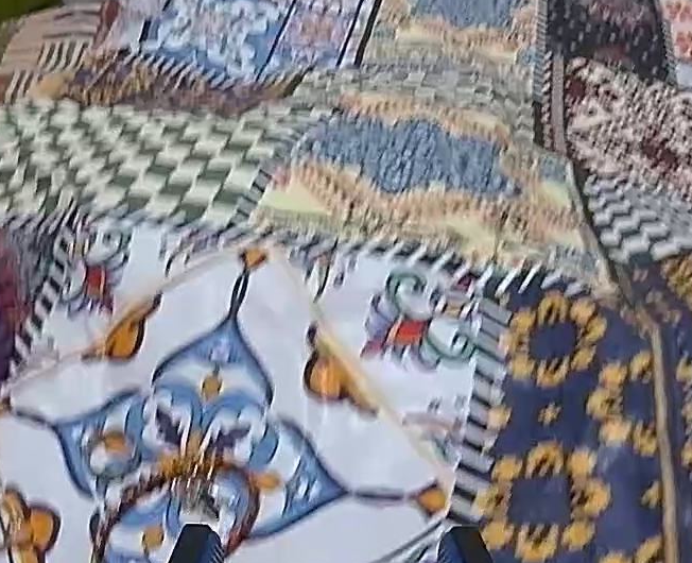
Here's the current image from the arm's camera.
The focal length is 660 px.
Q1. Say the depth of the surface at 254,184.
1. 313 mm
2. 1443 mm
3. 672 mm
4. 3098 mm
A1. 1. 313 mm

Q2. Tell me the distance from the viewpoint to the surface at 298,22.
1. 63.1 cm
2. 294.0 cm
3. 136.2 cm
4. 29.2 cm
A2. 1. 63.1 cm

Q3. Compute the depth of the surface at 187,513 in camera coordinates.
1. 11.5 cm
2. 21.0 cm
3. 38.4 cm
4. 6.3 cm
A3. 2. 21.0 cm

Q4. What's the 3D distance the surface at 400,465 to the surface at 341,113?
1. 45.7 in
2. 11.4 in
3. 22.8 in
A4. 2. 11.4 in

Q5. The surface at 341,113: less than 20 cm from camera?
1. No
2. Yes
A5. 1. No

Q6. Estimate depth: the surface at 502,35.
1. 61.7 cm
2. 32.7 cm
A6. 1. 61.7 cm

